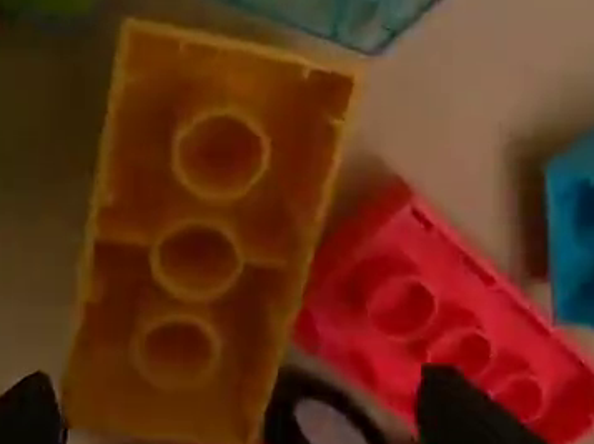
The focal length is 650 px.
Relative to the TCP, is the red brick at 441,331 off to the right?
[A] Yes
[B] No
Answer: A
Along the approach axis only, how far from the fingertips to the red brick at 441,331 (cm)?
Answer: 2.0 cm.
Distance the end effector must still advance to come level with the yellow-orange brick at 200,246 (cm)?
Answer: 1.1 cm.
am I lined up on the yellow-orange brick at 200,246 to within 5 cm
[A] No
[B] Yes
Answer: B
